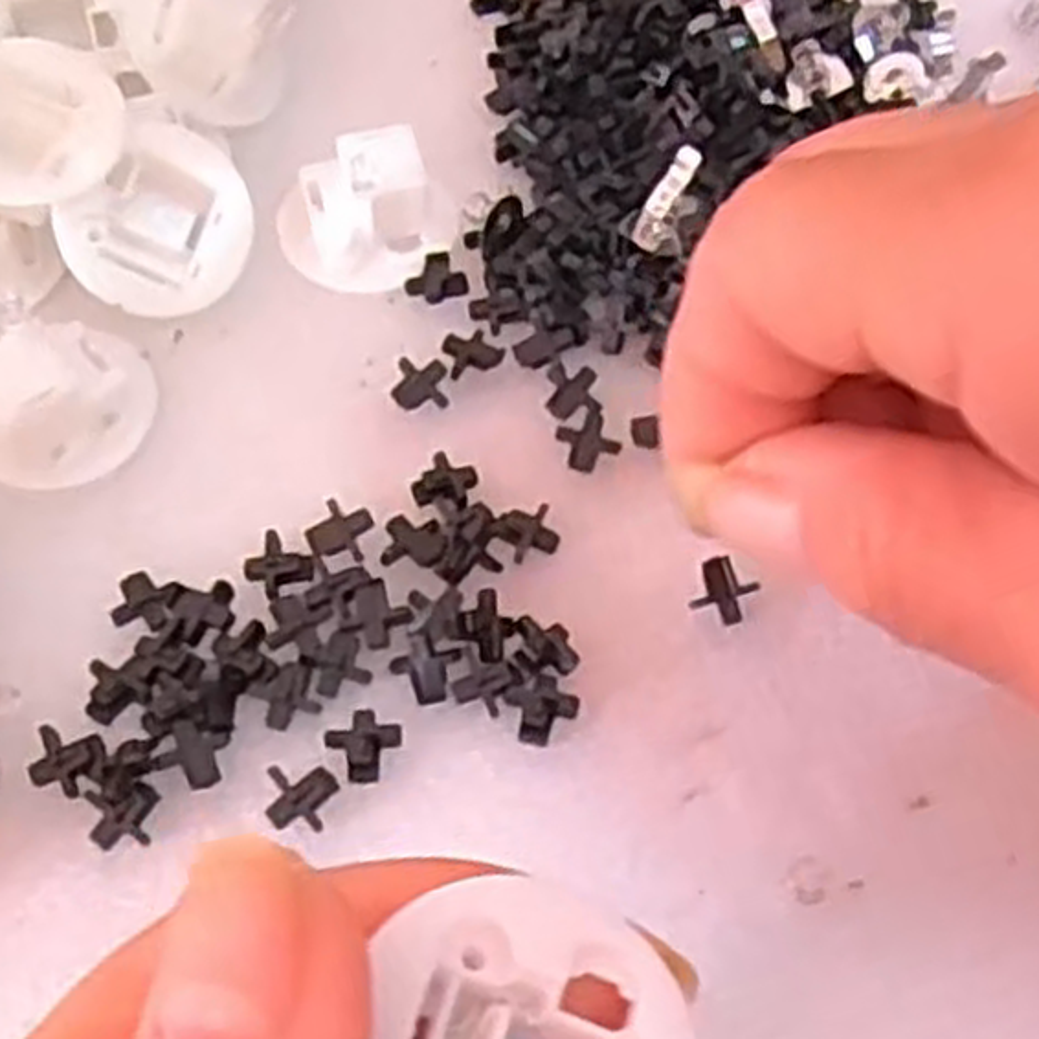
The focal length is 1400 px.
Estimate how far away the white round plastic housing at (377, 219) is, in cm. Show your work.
Edge pixels: (276, 218), (458, 219)
Actual size ≈ 3.2 cm
Size in pixels = sqrt((458 - 276)^2 + (219 - 218)^2) = 182 px
Distance = focal length * actual size / size in pixels = 1400 * 3.2 / 182 = 24.6 cm
